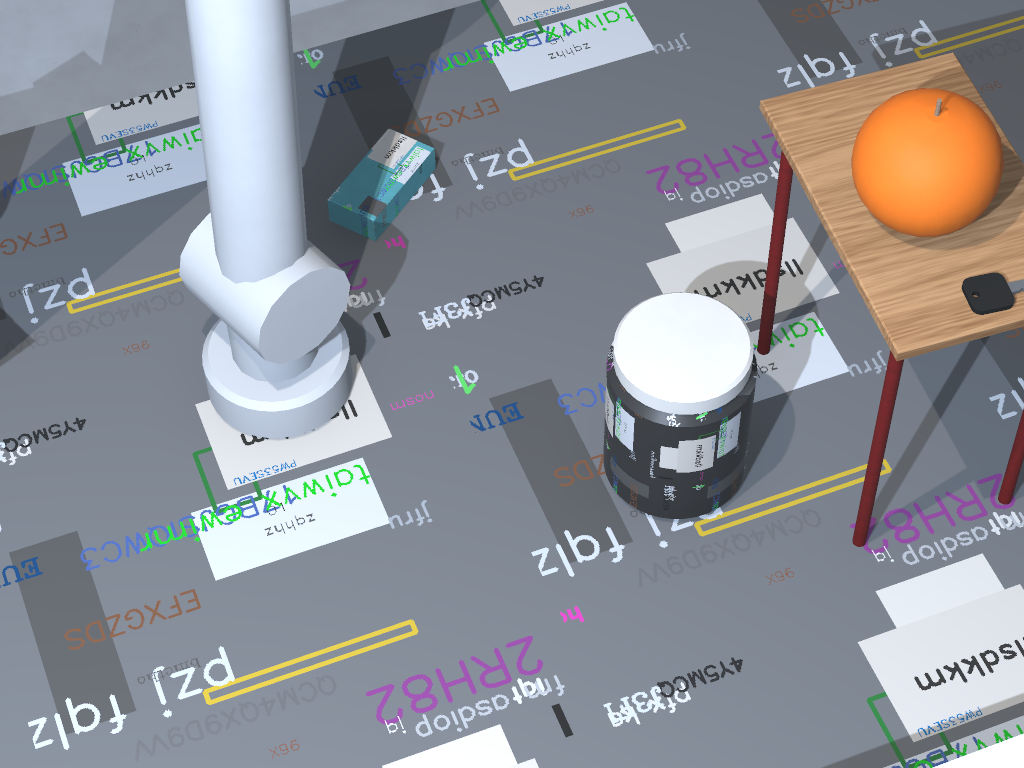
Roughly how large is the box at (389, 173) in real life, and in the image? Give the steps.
Real size ~ 7.6 cm
Endpoints: (345, 227), (417, 141)
Size in the image = sqrt((417 - 345)**2 + (227 - 141)**2) = 112 px
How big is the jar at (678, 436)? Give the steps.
Real size ~ 13.5 cm
Endpoints: (676, 518), (684, 292)
Size in the image = sqrt((684 - 676)**2 + (518 - 292)**2) = 226 px
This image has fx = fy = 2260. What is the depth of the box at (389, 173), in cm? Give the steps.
Depth = focal length * real size / size in the image = 2260 * 7.6 / 112 = 153.4 cm
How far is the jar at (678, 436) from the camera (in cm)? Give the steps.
Depth = focal length * real size / size in the image = 2260 * 13.5 / 226 = 135.0 cm
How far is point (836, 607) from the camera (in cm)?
128.1
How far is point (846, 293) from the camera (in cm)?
141.8
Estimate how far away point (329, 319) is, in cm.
130.6
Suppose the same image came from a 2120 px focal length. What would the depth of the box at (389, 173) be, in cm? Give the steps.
Depth = focal length * real size / size in the image = 2120 * 7.6 / 112 = 143.9 cm
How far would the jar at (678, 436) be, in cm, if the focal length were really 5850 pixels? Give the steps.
Depth = focal length * real size / size in the image = 5850 * 13.5 / 226 = 349.4 cm
